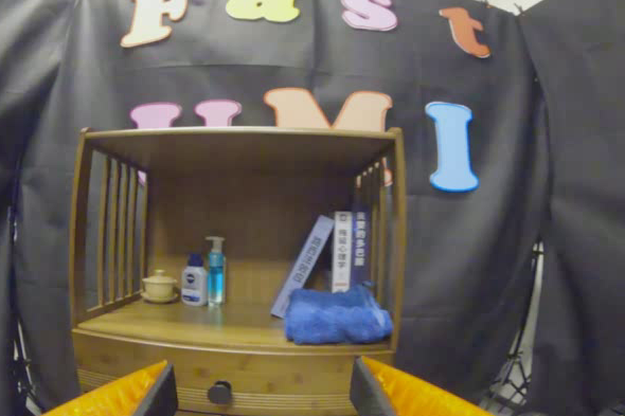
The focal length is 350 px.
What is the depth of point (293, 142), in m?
0.589
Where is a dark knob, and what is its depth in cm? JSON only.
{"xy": [220, 393], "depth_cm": 47.3}
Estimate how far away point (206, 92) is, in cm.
90.2
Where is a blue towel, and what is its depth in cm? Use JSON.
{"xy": [328, 317], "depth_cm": 51.7}
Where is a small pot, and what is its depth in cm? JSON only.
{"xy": [159, 285], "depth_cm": 77.5}
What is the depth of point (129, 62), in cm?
88.6
